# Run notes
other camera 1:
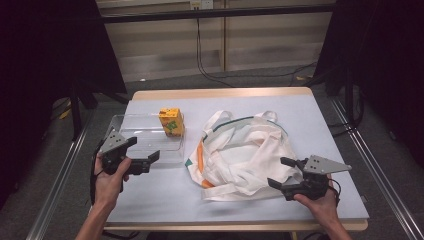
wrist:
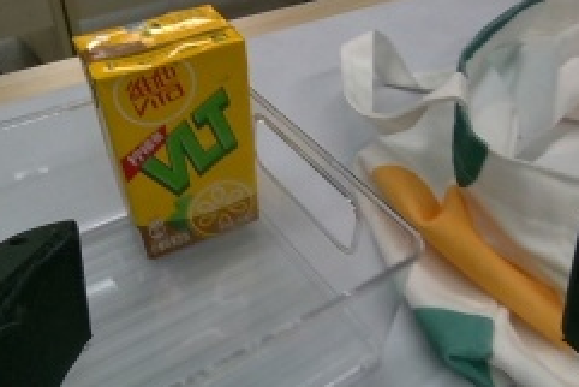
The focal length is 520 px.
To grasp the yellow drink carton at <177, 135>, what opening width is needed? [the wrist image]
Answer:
The estimated width of the yellow drink carton at <177, 135> is 6.3 centimeters.
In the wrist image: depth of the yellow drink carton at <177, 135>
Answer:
The picture puts the yellow drink carton at <177, 135> at a depth of 23.0 centimeters.
